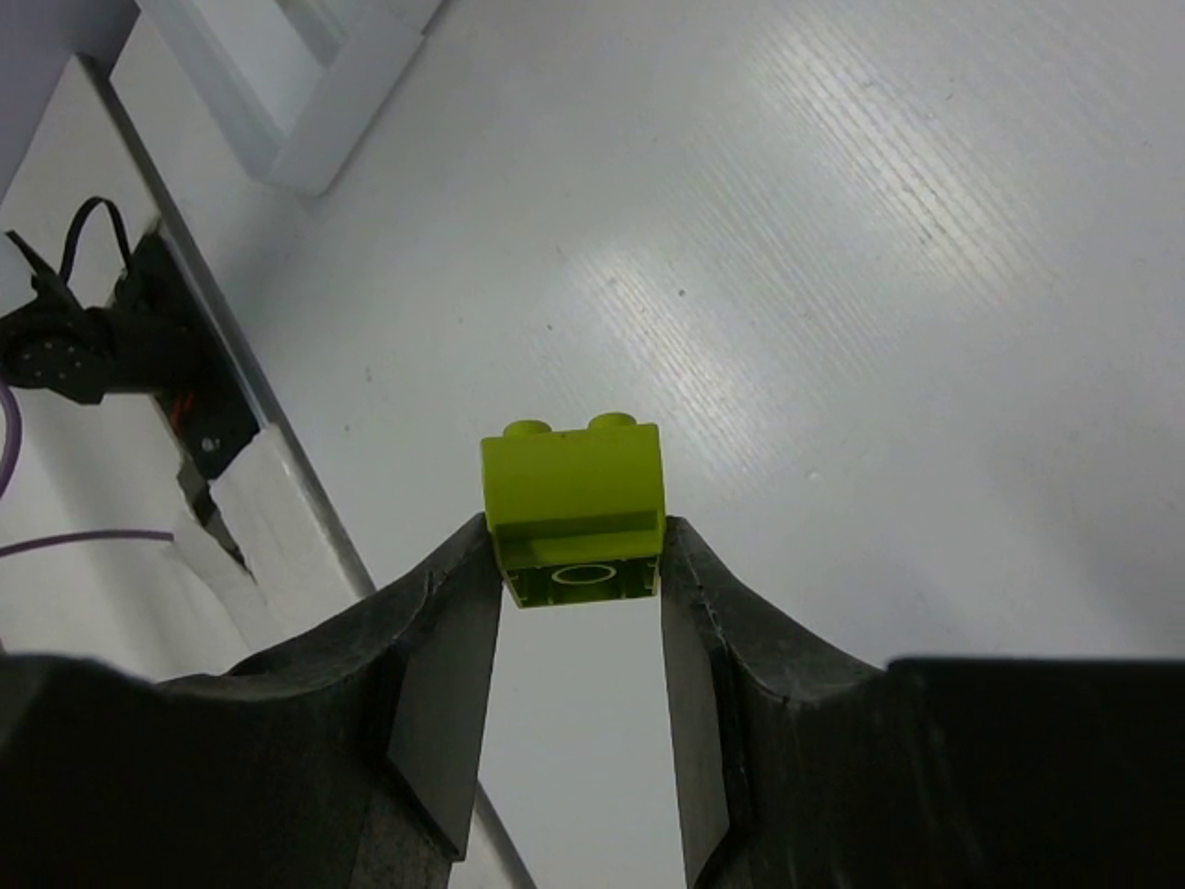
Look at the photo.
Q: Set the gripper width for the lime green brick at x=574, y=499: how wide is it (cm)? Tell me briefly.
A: About 3.1 centimeters.
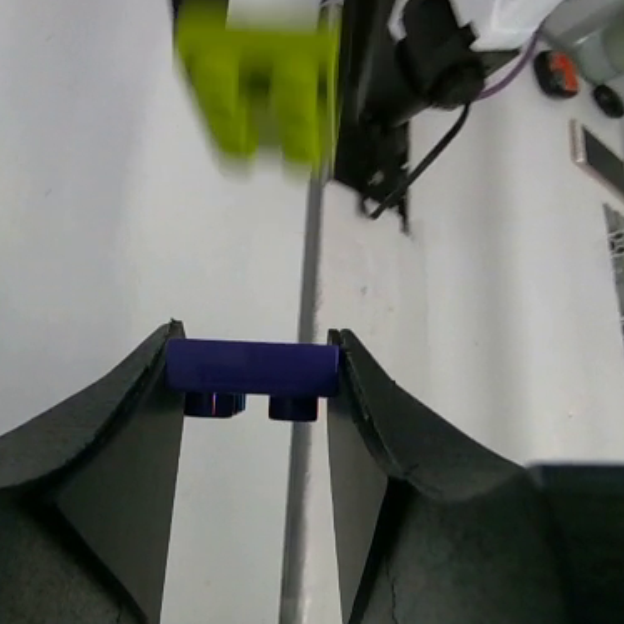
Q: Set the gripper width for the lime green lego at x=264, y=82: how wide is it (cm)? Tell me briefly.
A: About 2.8 centimeters.
